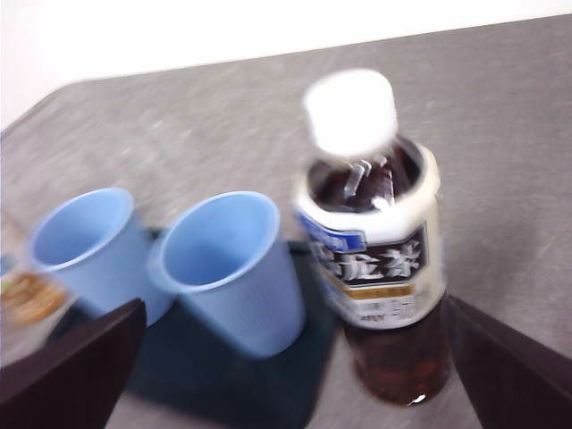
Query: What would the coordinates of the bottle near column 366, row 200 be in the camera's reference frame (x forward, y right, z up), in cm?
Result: (14.9, 2.7, 0.5)
